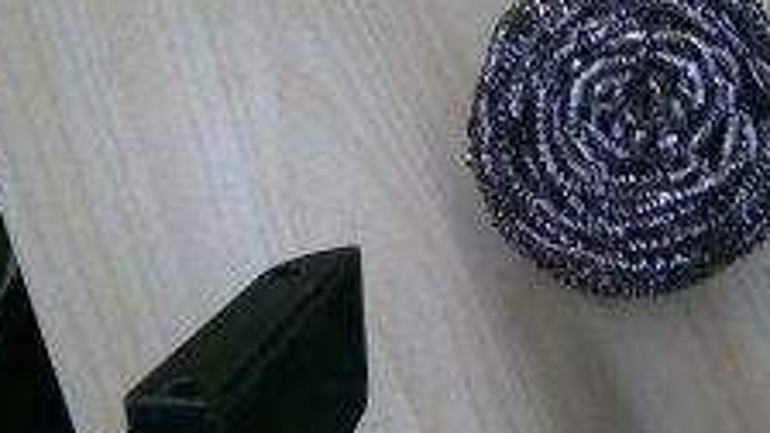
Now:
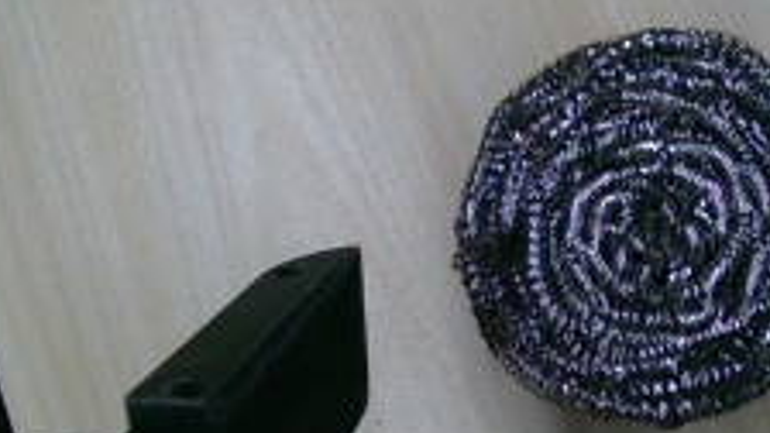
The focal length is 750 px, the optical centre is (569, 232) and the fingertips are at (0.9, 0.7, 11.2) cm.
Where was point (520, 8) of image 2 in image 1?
out of view
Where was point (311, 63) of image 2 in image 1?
[324, 17]
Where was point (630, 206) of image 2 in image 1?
[621, 87]
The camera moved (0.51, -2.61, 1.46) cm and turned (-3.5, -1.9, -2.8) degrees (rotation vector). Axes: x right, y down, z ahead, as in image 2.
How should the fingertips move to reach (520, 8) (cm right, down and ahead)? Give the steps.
Match in image 1: out of view, so can't triangulate
Depth ≈ 14.5 cm
Right of the camera = (x − centre x) × depth ÷ focal length = (520 − 569) × 14.5 ÷ 750 = -0.9 cm
Down from the camera = (y − centre y) × depth ÷ focal length = (8 − 232) × 14.5 ÷ 750 = -4.3 cm
Offset = (right, down, depth) − fingertips = (-0.9, -4.3, 14.5) − (0.9, 0.7, 11.2) = (-1.8, -5.0, 3.3) cm
Between the fingers? no
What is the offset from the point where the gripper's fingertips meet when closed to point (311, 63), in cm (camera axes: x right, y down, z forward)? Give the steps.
Match in image 1: (324, 17)
Lens distortion: small
Without the rotation = (324, 17) rotated by (3.5, 1.9, 2.8) degrees = (359, -42)
Parallax in y = -42 − 63 = -105 px
Pixels from centre = -42 − 232 = -274 px
Depth = (focal length × move down − pixels from centre × move ahead) ÷ parallax = (750 × (-2.61) − (-274) × 1.46) ÷ (-105) = (-1957.5 − (-400.04)) ÷ (-105) = -1557.46 ÷ (-105) = 14.8 cm
Right of the camera = (x − centre x) × depth ÷ focal length = (311 − 569) × 14.8 ÷ 750 = -5.1 cm
Down from the camera = (y − centre y) × depth ÷ focal length = (63 − 232) × 14.8 ÷ 750 = -3.3 cm
Offset = (right, down, depth) − fingertips = (-5.1, -3.3, 14.8) − (0.9, 0.7, 11.2) = (-6.0, -4.0, 3.6) cm
Between the fingers? no
